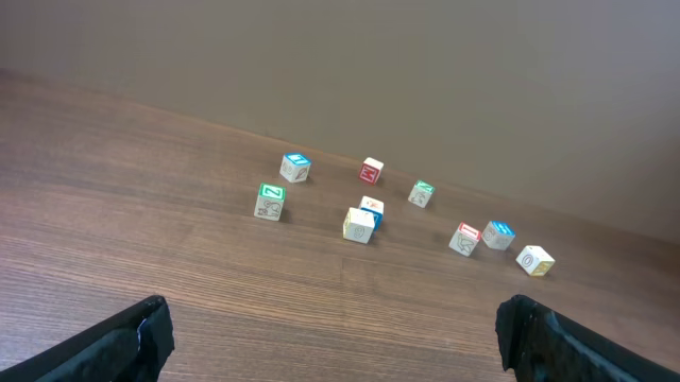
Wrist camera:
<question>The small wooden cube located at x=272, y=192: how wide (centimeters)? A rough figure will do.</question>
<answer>3 cm.</answer>
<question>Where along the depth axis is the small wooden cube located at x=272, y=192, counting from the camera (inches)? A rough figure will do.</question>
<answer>16 in.</answer>
